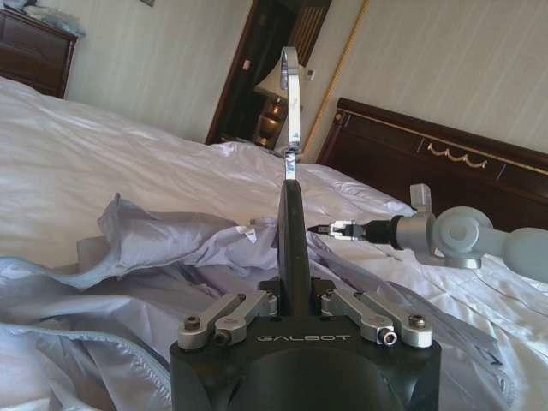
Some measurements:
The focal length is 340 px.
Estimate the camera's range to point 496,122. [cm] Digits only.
187.3

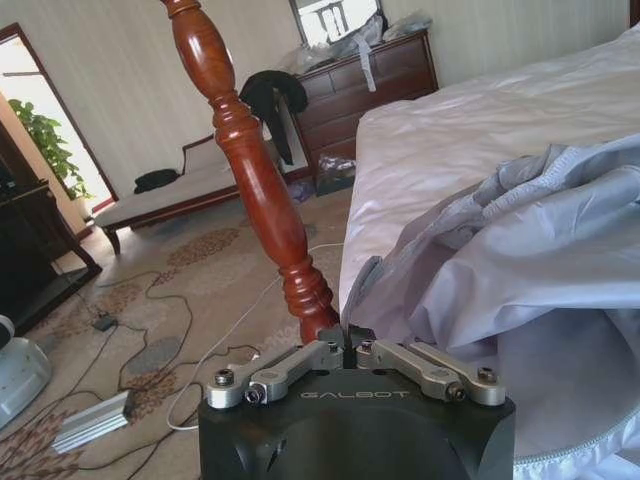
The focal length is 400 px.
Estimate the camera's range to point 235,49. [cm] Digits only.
346.1

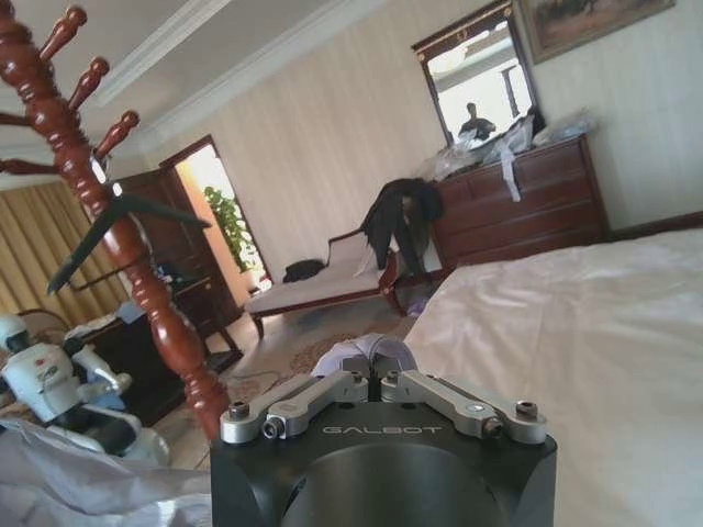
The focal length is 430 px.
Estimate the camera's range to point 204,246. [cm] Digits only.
539.1

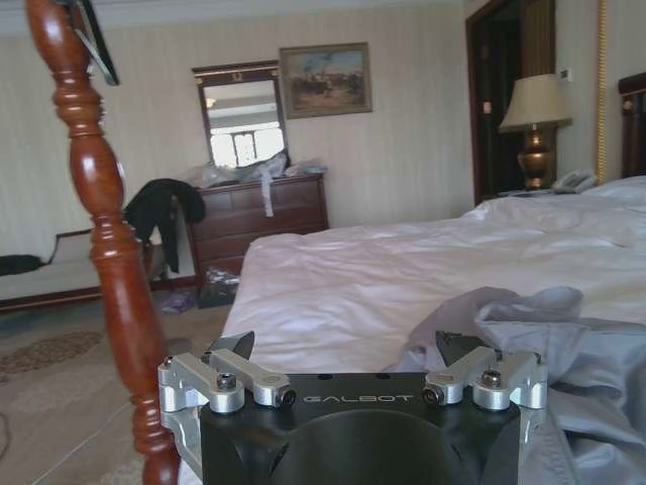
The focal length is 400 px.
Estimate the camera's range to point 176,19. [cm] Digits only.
339.8

